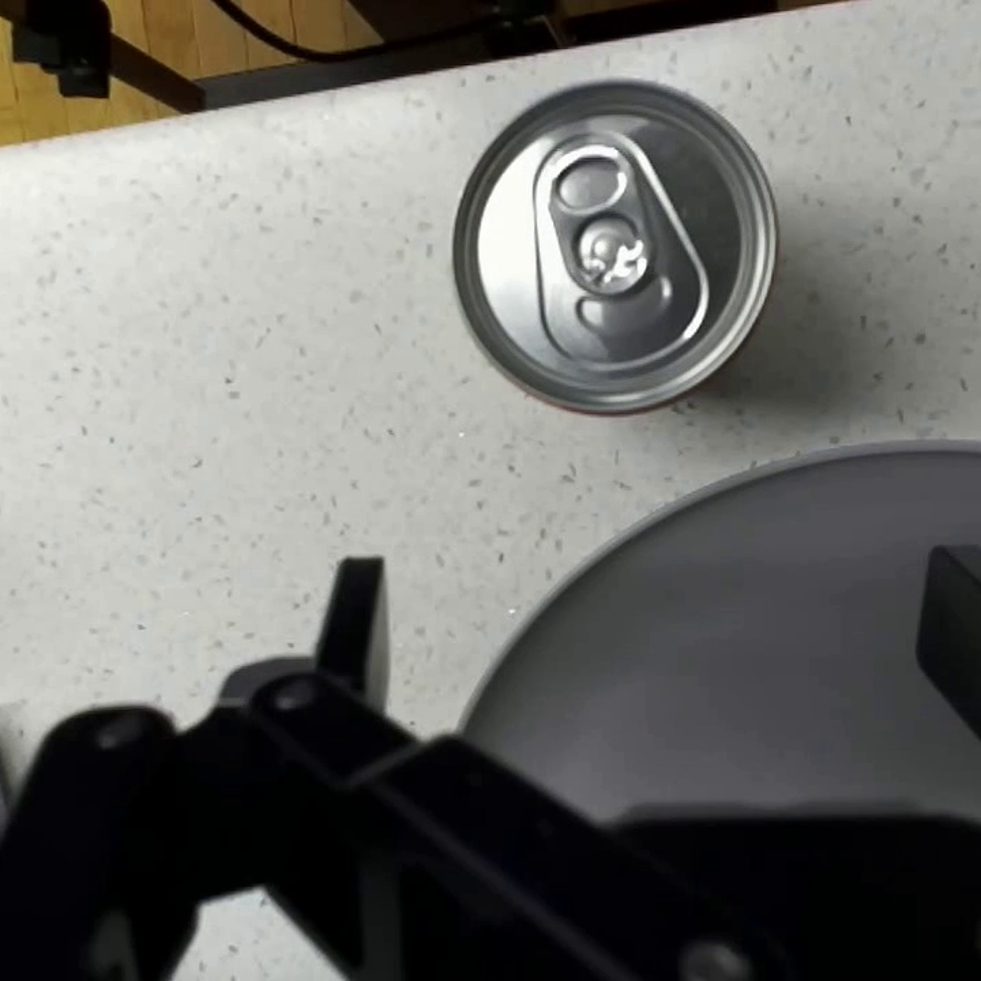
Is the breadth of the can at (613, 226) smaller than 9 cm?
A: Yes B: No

A

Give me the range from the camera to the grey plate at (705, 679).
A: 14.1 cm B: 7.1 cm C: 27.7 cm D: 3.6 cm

C

